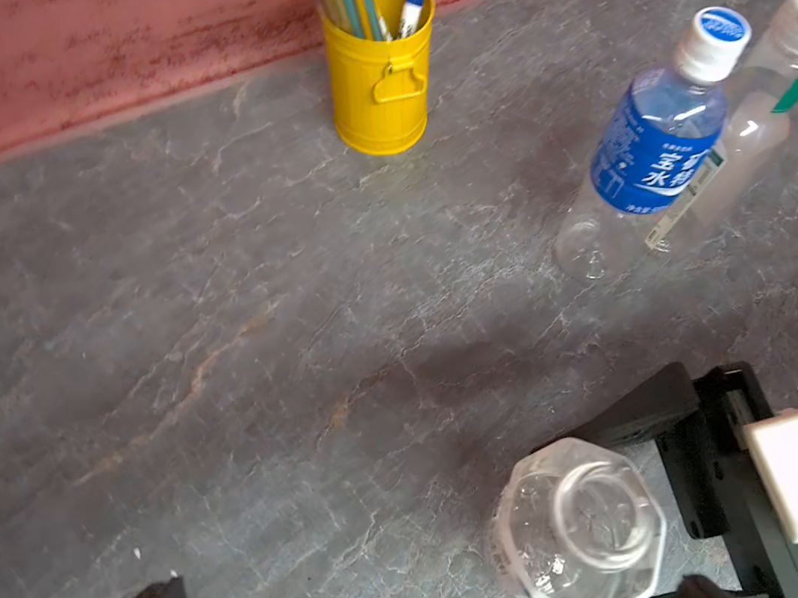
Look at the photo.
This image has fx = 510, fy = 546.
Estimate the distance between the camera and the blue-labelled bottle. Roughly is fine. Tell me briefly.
30 centimeters or so.
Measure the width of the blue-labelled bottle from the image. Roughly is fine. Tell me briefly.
Around 6 centimeters, I'd say.
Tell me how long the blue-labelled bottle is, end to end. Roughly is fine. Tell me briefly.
Approximately 21 centimeters.
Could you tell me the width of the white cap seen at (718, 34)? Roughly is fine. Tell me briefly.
About 3 centimeters across.
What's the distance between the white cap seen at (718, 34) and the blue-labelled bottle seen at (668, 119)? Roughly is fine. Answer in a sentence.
It comes to 4 centimeters.
